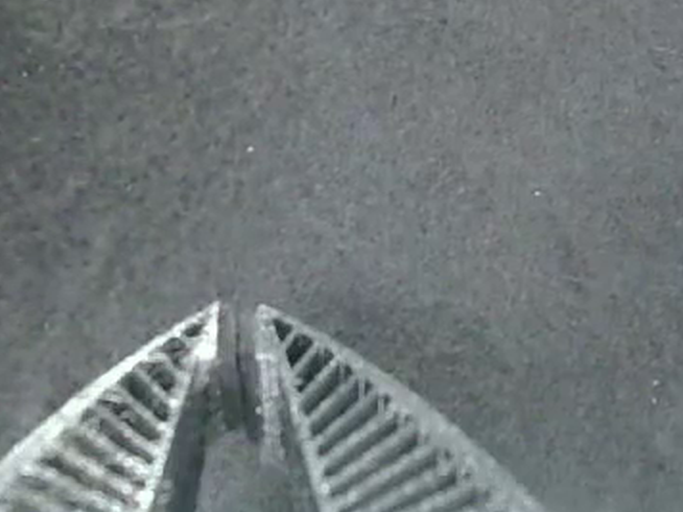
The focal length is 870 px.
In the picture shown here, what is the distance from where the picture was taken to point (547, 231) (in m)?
0.17

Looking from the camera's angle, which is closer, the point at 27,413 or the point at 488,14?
the point at 27,413

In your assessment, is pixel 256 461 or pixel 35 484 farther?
pixel 256 461

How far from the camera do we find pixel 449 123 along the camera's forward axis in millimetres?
168

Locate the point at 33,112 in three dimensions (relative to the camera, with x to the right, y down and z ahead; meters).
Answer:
(-0.054, -0.025, 0.150)

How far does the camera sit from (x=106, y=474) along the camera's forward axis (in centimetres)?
9.8

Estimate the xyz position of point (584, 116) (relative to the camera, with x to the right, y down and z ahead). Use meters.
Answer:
(0.048, -0.028, 0.176)

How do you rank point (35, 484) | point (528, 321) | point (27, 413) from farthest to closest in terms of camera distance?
point (528, 321) > point (27, 413) > point (35, 484)

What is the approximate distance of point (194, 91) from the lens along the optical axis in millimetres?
158

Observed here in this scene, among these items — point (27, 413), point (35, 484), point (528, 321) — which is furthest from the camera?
point (528, 321)

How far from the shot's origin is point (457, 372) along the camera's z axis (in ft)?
0.53

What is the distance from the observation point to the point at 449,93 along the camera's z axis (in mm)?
169

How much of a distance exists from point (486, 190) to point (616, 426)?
0.165 feet

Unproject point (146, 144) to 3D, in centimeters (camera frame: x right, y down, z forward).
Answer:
(-3.5, -2.0, 15.4)

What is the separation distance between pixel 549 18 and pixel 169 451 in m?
0.12

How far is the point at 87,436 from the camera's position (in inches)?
4.03

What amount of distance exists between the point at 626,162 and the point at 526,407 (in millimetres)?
53

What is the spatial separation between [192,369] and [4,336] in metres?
0.04

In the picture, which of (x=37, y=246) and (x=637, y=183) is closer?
(x=37, y=246)

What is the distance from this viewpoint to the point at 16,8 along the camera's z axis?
5.98 inches

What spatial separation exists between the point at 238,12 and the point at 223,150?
1.06 inches

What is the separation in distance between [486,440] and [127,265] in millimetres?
72

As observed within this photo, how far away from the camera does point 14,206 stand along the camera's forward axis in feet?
0.48
